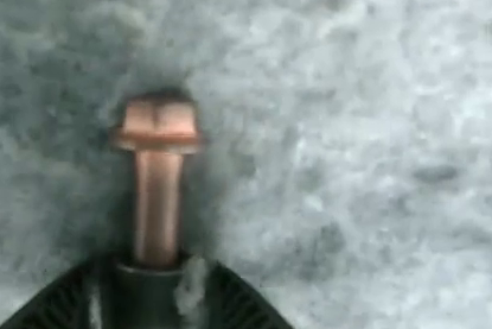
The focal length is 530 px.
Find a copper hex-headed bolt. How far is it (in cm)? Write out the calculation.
Location: (158, 131)
Opposite edges: (150, 95), (175, 260)
Size in pixels = √((175 − 150)² + (260 − 95)²) = 167 px
Actual size ≈ 3.3 cm
Depth = focal length × actual size ÷ size in pixels = 530 × 3.3 ÷ 167 = 10.5 cm
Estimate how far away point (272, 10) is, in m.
0.104
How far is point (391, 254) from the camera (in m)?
0.113
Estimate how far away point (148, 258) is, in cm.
10.6
